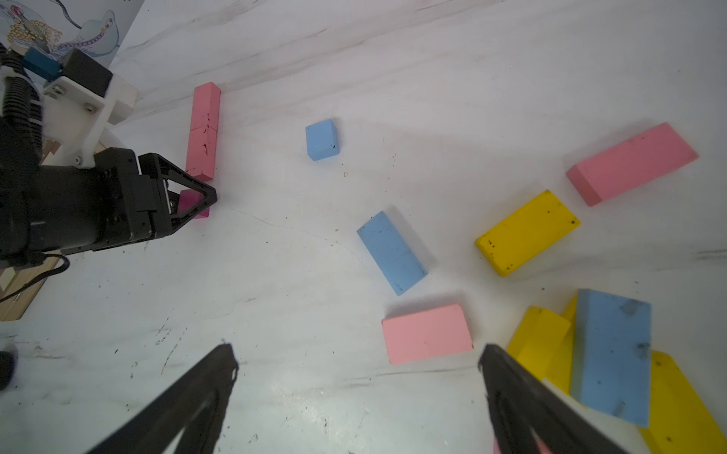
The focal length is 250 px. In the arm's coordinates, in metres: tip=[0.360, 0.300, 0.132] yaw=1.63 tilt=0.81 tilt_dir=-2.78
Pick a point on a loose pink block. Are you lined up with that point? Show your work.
Loose pink block: at (426, 333)
Going straight down, the gripper lands at: (396, 332)
Gap right in the picture ≈ 0.022 m
Gap up in the picture ≈ 0.000 m
Picture right, in the arm's axes = (cos(yaw), sin(yaw)) = (cos(1.63), sin(1.63)) = (-0.059, 0.998)
Picture up, in the arm's axes = (-sin(yaw), cos(yaw)) = (-0.998, -0.059)
Move = gap right × picture right + gap up × picture up = 0.022 × (-0.059, 0.998) + 0.000 × (-0.998, -0.059) = (-0.001, 0.022) m
Goal = tip + move = (0.360, 0.300) + (-0.001, 0.022) = (0.359, 0.322) m
Length of the move = √((-0.001)² + 0.022²) = 0.022 m
Lined up (within 0.02 m)? 0.022 ≥ 0.02, so no
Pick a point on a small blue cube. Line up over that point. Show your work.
Small blue cube: at (321, 140)
Going straight down, the gripper lands at: (396, 332)
Gap right in the picture ≈ -0.068 m
Gap up in the picture ≈ 0.162 m
Picture right, in the arm's axes = (cos(yaw), sin(yaw)) = (cos(1.63), sin(1.63)) = (-0.059, 0.998)
Picture up, in the arm's axes = (-sin(yaw), cos(yaw)) = (-0.998, -0.059)
Move = gap right × picture right + gap up × picture up = -0.068 × (-0.059, 0.998) + 0.162 × (-0.998, -0.059) = (-0.158, -0.077) m
Goal = tip + move = (0.360, 0.300) + (-0.158, -0.077) = (0.202, 0.223) m
Length of the move = √((-0.158)² + (-0.077)²) = 0.176 m
Lined up before moving (within 0.02 m)? 0.176 ≥ 0.02, so no
